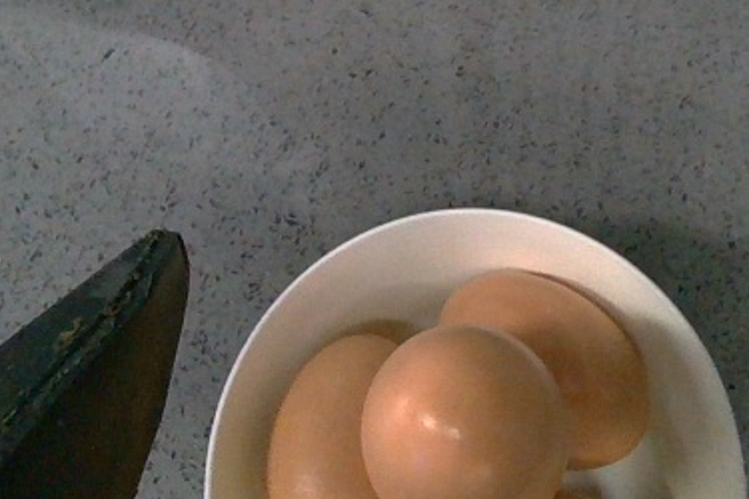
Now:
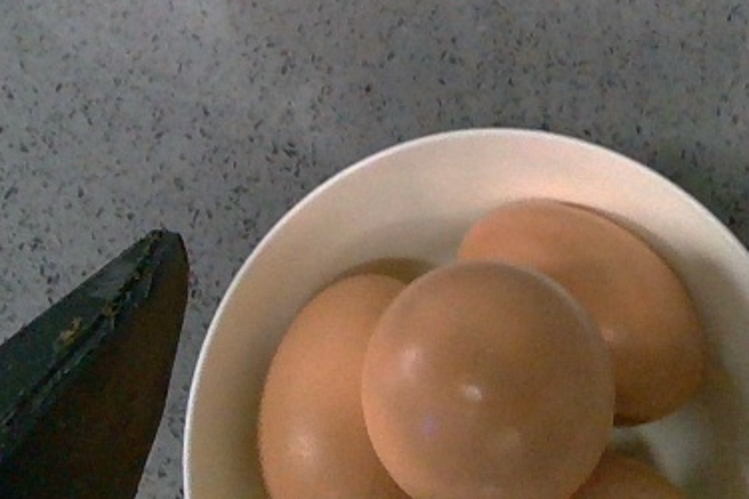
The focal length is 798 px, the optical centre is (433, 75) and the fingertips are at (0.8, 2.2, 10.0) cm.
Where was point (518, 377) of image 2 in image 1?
[491, 421]
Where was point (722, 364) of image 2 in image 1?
[664, 413]
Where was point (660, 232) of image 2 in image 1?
[613, 299]
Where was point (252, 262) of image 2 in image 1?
[263, 324]
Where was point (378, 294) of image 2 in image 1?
[372, 351]
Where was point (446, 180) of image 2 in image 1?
[431, 252]
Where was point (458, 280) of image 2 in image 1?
[441, 340]
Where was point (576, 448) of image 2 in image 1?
[537, 481]
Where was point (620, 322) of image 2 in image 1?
[577, 376]
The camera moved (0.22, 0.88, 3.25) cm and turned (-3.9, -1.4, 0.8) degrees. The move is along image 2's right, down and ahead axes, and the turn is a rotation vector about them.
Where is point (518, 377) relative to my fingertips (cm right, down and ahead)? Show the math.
Same point in image 1: (491, 421)
Lens distortion: small, but the shift is too small to rely on once the turn is undone
Depth: about 11.7 cm
Right of the camera = (x - centre x) * depth / focal length = (518 - 433) * 11.7 / 798 = 1.2 cm
Down from the camera = (y - centre y) * depth / focal length = (377 - 75) * 11.7 / 798 = 4.4 cm
From the fingertips = (right, down, depth) - fingertips = (1.2, 4.4, 11.7) - (0.8, 2.2, 10.0) = (0.4, 2.2, 1.7) cm
Between the fingers? no
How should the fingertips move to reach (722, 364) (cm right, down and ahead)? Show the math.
Same point in image 1: (664, 413)
Lens distortion: small
With the camera's turn undone = (664, 413) rotated by (3.9, 1.4, -0.8) degrees = (683, 350)
Disparity in x = 683 - 722 = -39 px
Pixels from centre = 683 - 433 = 250 px
Depth = (focal length * move right - pixels from centre * move ahead) / disparity = (798 * 0.22 - 250 * 3.25) / (-39) = (175.56 - 812.5) / (-39) = -636.94 / (-39) = 16.3 cm
Right of the camera = (x - centre x) * depth / focal length = (722 - 433) * 16.3 / 798 = 5.9 cm
Down from the camera = (y - centre y) * depth / focal length = (364 - 75) * 16.3 / 798 = 5.9 cm
From the fingertips = (right, down, depth) - fingertips = (5.9, 5.9, 16.3) - (0.8, 2.2, 10.0) = (5.1, 3.7, 6.3) cm
Between the fingers? no
